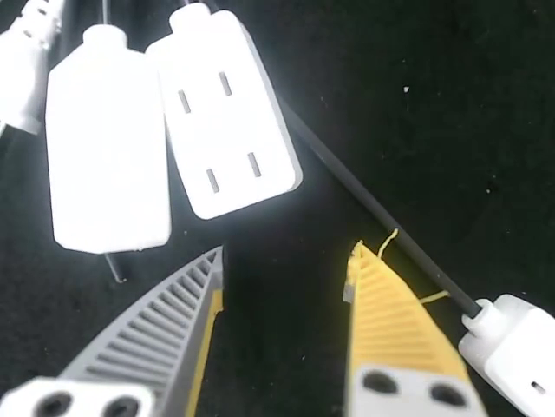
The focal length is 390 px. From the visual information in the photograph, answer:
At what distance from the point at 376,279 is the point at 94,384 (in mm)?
74

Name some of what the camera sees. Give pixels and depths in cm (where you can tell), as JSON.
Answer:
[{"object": "thin black cord", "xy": [373, 209]}, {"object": "plain-faced white block", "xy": [108, 143], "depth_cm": 10.1}, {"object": "four-slot outlet socket", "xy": [227, 114], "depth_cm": 10.3}]

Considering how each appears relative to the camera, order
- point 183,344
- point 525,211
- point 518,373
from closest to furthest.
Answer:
1. point 183,344
2. point 518,373
3. point 525,211

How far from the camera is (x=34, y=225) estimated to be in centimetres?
12.7

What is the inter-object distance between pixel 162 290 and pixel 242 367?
5.1 cm

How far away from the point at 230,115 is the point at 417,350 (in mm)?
71

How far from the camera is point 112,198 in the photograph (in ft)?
0.331

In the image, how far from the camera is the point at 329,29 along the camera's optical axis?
0.137 m

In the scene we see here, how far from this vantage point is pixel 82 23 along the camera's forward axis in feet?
0.406

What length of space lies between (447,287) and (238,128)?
0.090 metres

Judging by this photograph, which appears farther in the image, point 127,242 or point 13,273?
point 13,273

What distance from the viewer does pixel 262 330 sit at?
0.138 meters

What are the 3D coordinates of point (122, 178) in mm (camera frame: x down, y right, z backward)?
(-6, -37, -101)

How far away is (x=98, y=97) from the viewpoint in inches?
3.97

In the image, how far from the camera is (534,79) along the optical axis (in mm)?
147

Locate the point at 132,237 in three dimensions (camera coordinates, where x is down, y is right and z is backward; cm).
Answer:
(0.9, -3.5, -10.2)

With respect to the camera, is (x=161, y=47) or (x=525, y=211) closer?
(x=161, y=47)

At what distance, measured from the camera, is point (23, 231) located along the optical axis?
0.414 ft
